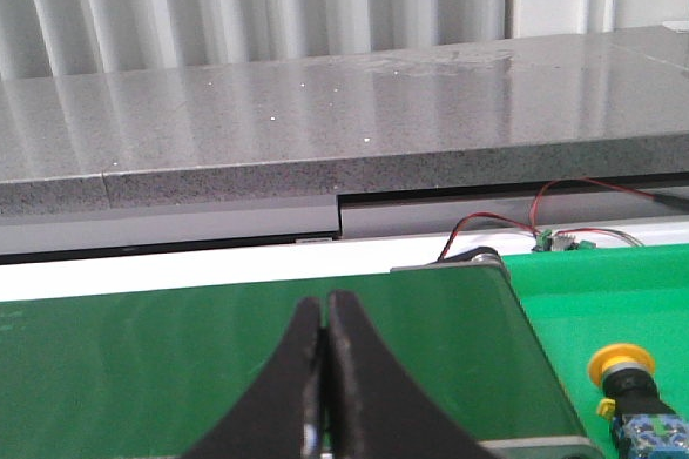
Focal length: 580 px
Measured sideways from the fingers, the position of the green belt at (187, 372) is 3.1 inches to the left.
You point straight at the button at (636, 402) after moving 6.8 inches to the right and 6.3 inches down.
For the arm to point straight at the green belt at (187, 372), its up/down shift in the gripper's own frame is 5.6 inches down.
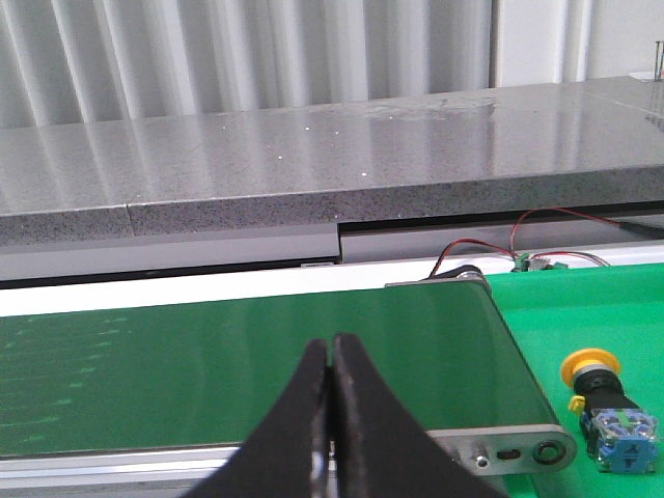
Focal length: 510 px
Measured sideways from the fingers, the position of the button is 6.5 inches to the right.
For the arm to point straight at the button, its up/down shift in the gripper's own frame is 5.5 inches down.
